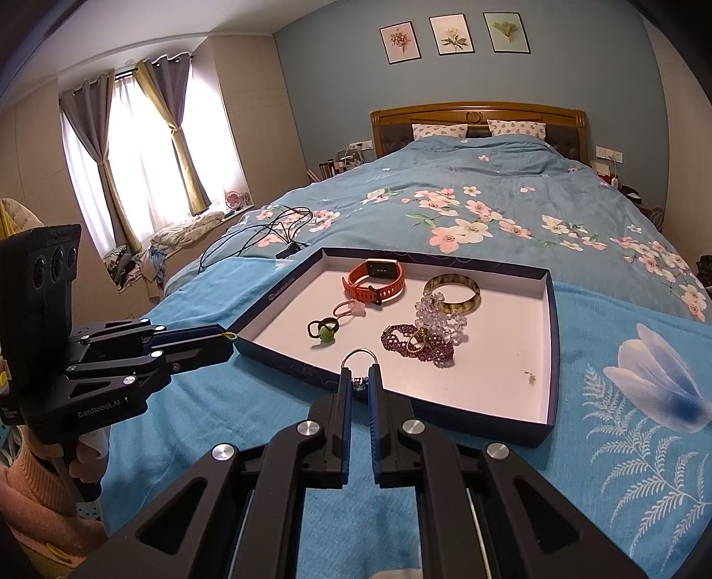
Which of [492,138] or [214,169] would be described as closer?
[492,138]

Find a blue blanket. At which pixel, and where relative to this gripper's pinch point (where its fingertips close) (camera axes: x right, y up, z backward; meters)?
(232, 401), offset (-0.117, -0.049, -0.095)

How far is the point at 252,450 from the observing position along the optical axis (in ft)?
0.234

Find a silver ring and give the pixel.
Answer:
[359,354]

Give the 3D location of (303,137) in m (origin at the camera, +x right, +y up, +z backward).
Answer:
(-0.585, 1.843, -2.493)

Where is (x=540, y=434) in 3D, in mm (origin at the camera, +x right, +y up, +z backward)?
(112, -77, -126)

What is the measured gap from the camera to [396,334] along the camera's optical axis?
0.836 ft

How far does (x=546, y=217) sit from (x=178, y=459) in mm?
943

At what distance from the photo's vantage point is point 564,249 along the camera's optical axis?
450 millimetres

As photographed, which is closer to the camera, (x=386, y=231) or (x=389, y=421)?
(x=389, y=421)

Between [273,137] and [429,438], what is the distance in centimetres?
292.0

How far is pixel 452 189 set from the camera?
76.2 centimetres

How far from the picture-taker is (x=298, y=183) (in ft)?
8.845

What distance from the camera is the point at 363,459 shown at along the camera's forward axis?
0.540 ft

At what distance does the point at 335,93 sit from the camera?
78.65 inches

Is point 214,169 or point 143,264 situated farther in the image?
point 214,169

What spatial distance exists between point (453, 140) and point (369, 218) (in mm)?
1468

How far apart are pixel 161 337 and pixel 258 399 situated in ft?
0.353

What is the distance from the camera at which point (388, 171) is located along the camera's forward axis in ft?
4.287
